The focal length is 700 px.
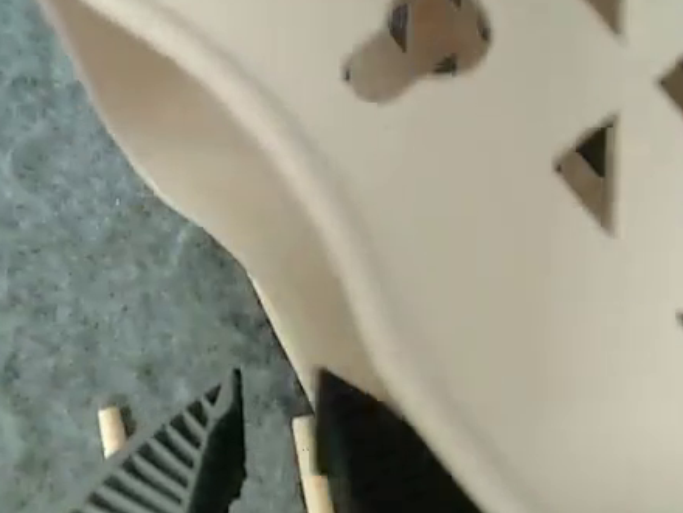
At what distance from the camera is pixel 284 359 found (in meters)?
0.154

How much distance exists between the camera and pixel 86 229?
0.156 m

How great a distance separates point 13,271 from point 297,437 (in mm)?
73

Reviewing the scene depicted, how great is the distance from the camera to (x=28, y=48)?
0.536ft

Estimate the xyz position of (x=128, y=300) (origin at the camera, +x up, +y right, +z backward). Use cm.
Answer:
(-1.0, -4.7, -15.4)

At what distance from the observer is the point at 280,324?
0.154m

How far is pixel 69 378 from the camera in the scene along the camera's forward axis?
0.150m

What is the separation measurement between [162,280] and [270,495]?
5.3cm

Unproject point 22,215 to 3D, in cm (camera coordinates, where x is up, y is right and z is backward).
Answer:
(0.9, -7.1, -15.6)

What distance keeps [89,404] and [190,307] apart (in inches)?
1.19

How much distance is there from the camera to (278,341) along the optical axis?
6.09 inches

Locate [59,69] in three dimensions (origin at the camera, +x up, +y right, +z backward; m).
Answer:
(0.043, -0.064, -0.163)

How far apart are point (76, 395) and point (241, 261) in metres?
0.046

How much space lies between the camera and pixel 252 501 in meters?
0.148

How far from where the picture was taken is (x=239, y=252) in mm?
155

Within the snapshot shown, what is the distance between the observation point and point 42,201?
15.7cm

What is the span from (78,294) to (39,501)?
4.5cm
